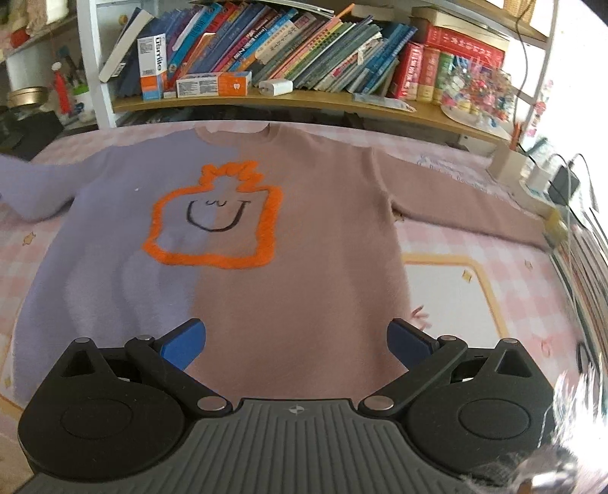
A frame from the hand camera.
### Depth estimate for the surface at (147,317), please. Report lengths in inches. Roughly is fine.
~8 inches

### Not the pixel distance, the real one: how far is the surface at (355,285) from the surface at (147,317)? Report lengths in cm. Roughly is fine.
~18 centimetres

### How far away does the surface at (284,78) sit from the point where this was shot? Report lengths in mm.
~478 millimetres

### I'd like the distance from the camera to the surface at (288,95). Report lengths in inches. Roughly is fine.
~19 inches

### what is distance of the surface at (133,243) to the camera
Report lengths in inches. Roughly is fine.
~10 inches

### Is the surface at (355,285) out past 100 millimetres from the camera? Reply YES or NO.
YES

